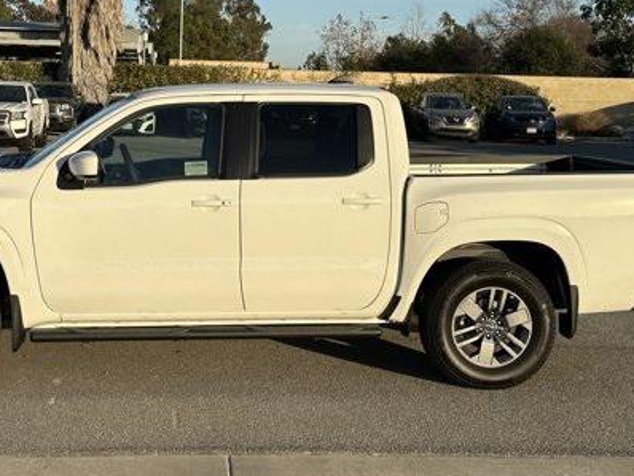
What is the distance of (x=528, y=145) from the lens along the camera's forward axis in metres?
32.4

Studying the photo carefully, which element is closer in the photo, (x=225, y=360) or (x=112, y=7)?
(x=225, y=360)

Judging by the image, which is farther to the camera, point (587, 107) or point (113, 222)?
point (587, 107)

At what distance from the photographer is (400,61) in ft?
182

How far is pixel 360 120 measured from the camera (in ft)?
19.1

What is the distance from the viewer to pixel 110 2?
33.5 meters

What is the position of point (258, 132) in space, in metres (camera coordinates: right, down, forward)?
(-0.35, -0.64, 5.74)

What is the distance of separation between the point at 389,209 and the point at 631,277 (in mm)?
1573

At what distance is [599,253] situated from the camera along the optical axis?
5.94 meters

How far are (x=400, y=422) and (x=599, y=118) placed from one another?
126ft

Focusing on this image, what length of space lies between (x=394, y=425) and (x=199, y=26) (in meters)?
71.9

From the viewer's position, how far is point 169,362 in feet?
20.8

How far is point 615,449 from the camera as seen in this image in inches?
203

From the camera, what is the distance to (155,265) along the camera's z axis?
5.57 m

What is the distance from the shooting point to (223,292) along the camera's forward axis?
5667 mm

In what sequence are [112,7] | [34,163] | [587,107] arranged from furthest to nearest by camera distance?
[587,107] > [112,7] > [34,163]

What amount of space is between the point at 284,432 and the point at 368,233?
131 cm

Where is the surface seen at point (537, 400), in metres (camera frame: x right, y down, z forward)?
(1.32, 0.97, 5.87)

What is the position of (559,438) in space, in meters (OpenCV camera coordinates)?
(1.30, 1.08, 5.28)

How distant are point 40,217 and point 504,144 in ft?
94.0

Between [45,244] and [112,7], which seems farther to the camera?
[112,7]

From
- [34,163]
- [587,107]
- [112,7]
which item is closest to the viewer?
[34,163]

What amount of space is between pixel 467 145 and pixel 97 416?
87.6 feet
